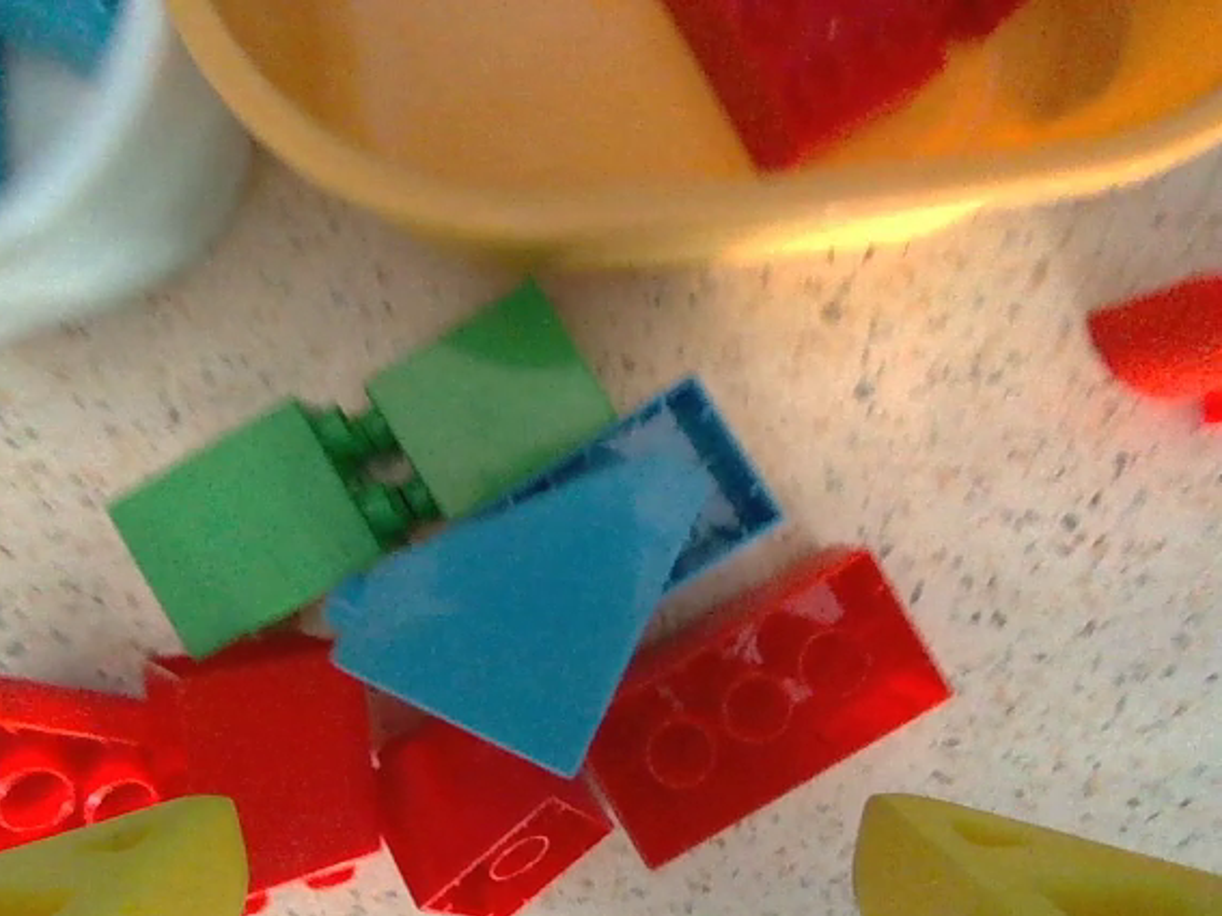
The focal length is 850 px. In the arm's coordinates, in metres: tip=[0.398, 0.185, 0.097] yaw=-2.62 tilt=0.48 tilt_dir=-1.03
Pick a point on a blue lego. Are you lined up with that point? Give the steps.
Blue lego: at (505, 623)
Spot straight below the gripper: (548, 775)
Offset right in the picture ≈ -0.006 m
Offset up in the picture ≈ 0.020 m
Picture right, in the arm's axes = (cos(yaw), sin(yaw)) = (cos(-2.62), sin(-2.62)) = (-0.867, -0.498)
Picture up, in the arm's axes = (-sin(yaw), cos(yaw)) = (0.498, -0.867)
Move = offset right × picture right + offset up × picture up = -0.006 × (-0.867, -0.498) + 0.020 × (0.498, -0.867) = (0.015, -0.014) m
Target = tip + move = (0.398, 0.185) + (0.015, -0.014) = (0.413, 0.171) m
Length of the move = √(0.015² + (-0.014)²) = 0.021 m
Lined up (within 0.02 m)? 0.021 ≥ 0.02, so no
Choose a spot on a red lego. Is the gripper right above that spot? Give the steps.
Red lego: at (813, 667)
Spot straight below the gripper: (548, 775)
Offset right in the picture ≈ 0.048 m
Offset up in the picture ≈ 0.009 m
Picture right, in the arm's axes = (cos(yaw), sin(yaw)) = (cos(-2.62), sin(-2.62)) = (-0.867, -0.498)
Picture up, in the arm's axes = (-sin(yaw), cos(yaw)) = (0.498, -0.867)
Move = offset right × picture right + offset up × picture up = 0.048 × (-0.867, -0.498) + 0.009 × (0.498, -0.867) = (-0.037, -0.032) m
Target = tip + move = (0.398, 0.185) + (-0.037, -0.032) = (0.361, 0.153) m
Length of the move = √((-0.037)² + (-0.032)²) = 0.049 m
Lined up (within 0.02 m)? 0.049 ≥ 0.02, so no
